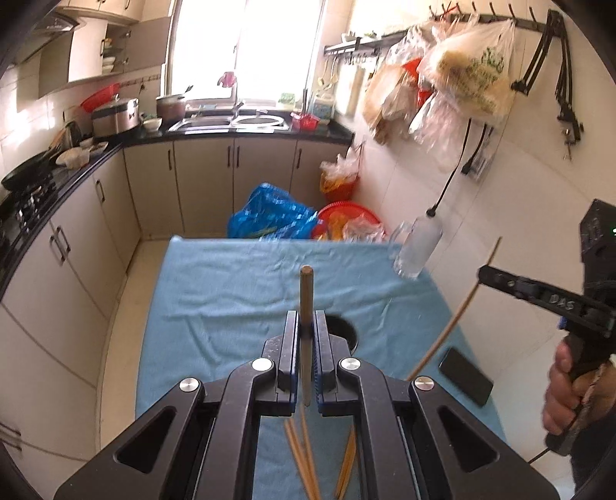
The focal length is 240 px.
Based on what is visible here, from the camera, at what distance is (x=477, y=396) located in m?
0.345

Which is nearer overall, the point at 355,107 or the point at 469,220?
the point at 469,220

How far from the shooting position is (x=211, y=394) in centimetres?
6.2

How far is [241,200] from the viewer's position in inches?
58.59

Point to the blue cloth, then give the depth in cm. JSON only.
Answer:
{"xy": [231, 292], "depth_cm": 47.3}

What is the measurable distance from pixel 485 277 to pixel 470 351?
0.417m

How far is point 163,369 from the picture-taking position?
1.042 feet

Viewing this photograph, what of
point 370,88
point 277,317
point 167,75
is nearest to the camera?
point 277,317

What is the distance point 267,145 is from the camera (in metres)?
1.273

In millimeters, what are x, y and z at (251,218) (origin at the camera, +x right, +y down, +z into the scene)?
(-210, -145, 891)

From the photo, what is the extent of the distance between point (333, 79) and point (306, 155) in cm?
68.8

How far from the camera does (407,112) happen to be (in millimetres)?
733

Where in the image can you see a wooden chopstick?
(306,285)

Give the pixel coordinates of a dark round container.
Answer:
[345, 332]

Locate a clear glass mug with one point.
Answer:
(418,246)

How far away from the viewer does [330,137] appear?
130.9cm

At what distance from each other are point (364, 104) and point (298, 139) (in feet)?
1.494

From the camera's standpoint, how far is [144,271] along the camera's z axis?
1.295 m

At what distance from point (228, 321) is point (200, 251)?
21.3 cm

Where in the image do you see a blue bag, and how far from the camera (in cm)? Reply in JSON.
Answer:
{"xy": [270, 212], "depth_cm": 93.0}

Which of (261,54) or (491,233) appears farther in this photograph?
(261,54)

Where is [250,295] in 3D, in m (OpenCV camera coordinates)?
(-0.116, 0.081, 0.477)

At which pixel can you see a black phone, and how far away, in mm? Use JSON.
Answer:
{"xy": [466, 377], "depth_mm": 383}
